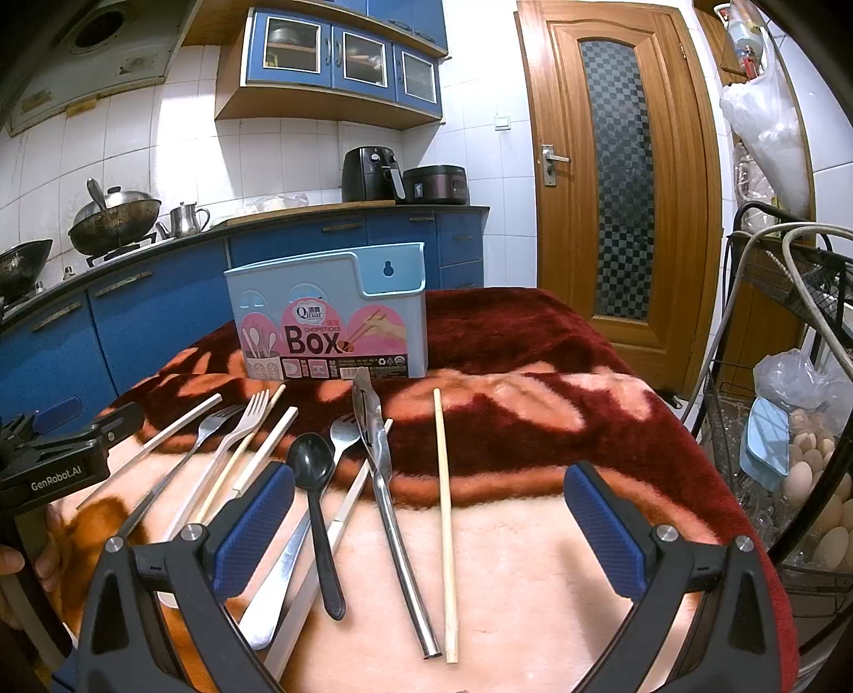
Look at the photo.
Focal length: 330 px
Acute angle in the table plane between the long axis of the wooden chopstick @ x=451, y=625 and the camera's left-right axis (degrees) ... 90
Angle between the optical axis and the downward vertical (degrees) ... 68
